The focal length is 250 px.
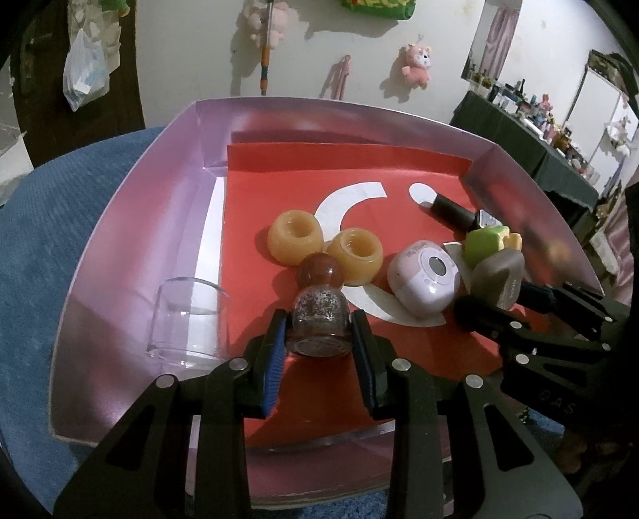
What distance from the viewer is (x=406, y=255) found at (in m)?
0.139

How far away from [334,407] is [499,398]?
77mm

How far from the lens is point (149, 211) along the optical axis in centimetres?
10.9

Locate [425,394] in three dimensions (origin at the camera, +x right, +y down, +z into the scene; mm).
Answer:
(33, 42, 61)

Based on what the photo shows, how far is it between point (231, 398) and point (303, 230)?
109 millimetres

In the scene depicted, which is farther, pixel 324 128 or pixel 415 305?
pixel 324 128

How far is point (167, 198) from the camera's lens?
132 millimetres

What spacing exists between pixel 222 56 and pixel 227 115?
3.679 ft

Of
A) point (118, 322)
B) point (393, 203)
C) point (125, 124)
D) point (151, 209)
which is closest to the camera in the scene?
point (118, 322)

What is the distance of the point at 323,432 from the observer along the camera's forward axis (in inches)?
3.70

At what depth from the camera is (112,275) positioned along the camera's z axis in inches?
2.97

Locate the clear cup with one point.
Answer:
[186, 319]

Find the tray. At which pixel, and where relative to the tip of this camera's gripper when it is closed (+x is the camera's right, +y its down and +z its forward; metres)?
(131, 224), offset (-0.087, -0.049, -0.039)

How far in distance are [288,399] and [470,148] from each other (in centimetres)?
28.1

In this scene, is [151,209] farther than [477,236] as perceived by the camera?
No

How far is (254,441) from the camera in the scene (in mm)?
86

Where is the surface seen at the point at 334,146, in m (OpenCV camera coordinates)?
(0.015, -0.094, 0.198)

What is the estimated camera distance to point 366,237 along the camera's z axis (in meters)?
0.152

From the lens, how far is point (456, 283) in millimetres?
137
